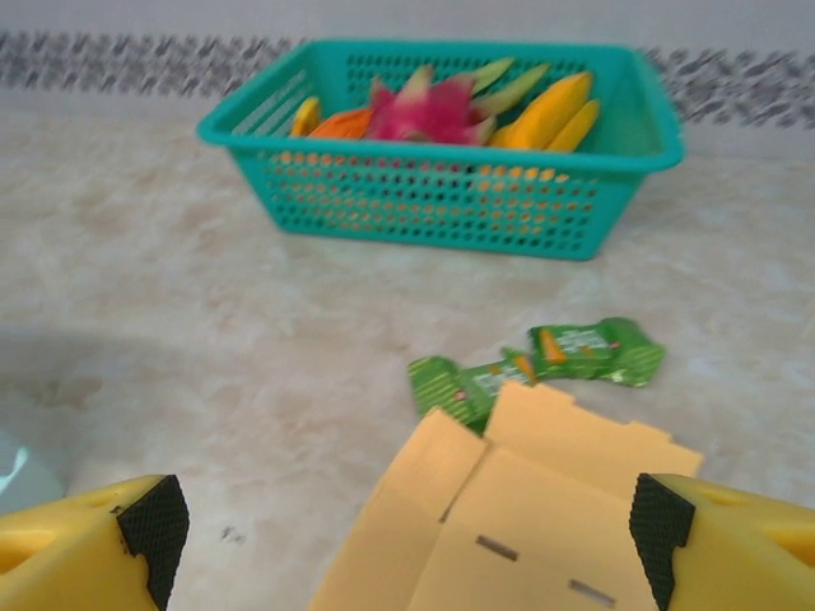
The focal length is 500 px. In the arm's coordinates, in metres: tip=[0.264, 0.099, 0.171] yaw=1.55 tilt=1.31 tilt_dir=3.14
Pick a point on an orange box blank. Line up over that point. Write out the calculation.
Orange box blank: at (535, 509)
Where the gripper would land: below the image
Offset right in the image ~ 0.055 m
Offset up in the image ~ 0.072 m
Image right, in the arm's axes = (cos(yaw), sin(yaw)) = (cos(1.55), sin(1.55)) = (0.021, 1.000)
Image up, in the arm's axes = (-sin(yaw), cos(yaw)) = (-1.000, 0.021)
Move = offset right * image right + offset up * image up = 0.055 * (0.021, 1.000) + 0.072 * (-1.000, 0.021) = (-0.071, 0.057) m
Target = tip + move = (0.264, 0.099) + (-0.071, 0.057) = (0.193, 0.156) m
Distance to move = sqrt((-0.071)**2 + 0.057**2) = 0.091 m
Lined up already (within 0.02 m)? 0.091 >= 0.02, so no
